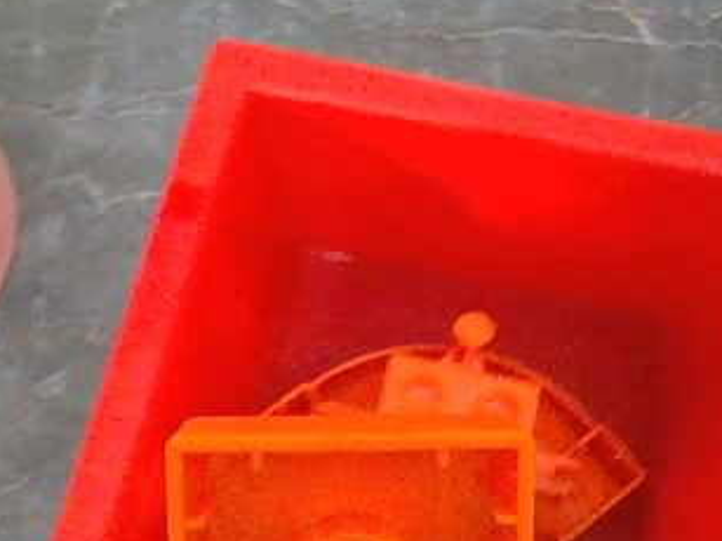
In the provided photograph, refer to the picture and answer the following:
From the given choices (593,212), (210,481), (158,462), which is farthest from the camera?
(593,212)

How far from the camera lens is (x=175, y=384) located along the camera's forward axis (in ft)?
0.544

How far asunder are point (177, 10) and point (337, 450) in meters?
0.223

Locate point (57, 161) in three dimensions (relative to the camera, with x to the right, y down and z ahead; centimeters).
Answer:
(-8.4, -3.0, 25.7)

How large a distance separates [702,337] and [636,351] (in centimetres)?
3.2

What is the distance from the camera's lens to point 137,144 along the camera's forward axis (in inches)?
10.18

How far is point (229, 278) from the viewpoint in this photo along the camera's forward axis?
18.9 cm

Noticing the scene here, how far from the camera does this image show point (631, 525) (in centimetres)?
21.7

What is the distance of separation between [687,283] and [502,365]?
1.78 inches

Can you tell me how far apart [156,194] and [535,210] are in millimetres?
111

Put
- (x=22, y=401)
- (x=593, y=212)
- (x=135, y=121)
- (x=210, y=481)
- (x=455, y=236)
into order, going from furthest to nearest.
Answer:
(x=135, y=121)
(x=22, y=401)
(x=455, y=236)
(x=593, y=212)
(x=210, y=481)

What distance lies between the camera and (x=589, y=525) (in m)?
0.218

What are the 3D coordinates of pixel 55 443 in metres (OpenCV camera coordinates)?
(-0.076, 0.043, 0.229)

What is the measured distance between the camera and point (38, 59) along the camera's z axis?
10.58 inches

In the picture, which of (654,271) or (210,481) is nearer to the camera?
(210,481)

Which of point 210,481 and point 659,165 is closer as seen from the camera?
point 210,481

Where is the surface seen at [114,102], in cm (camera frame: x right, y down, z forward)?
(-7.0, -4.8, 26.3)

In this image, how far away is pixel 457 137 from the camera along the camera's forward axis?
0.175 m

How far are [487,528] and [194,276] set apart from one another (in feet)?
0.319

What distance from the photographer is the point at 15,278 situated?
0.803 ft

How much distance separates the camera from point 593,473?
20.9cm

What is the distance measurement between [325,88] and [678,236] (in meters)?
0.076

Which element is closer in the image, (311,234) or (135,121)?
(311,234)
